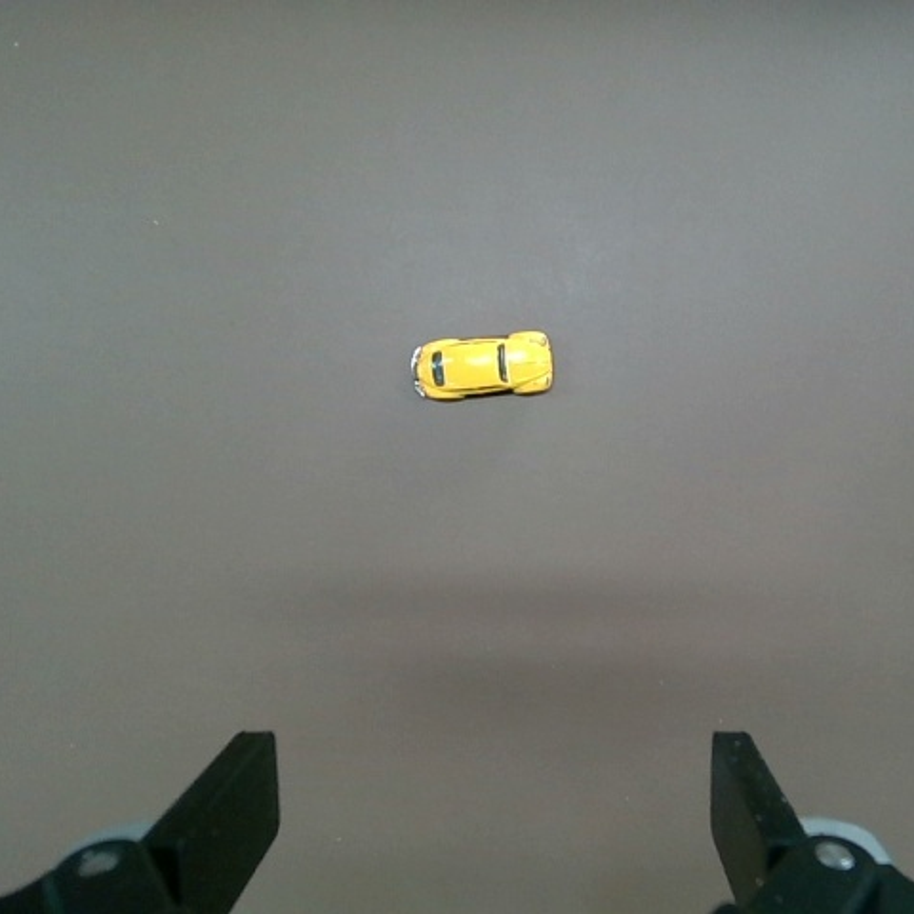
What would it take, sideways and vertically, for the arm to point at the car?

Needs 6.0 cm to the left and 10.0 cm up to point at the car.

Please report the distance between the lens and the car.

I'd estimate 57.5 cm.

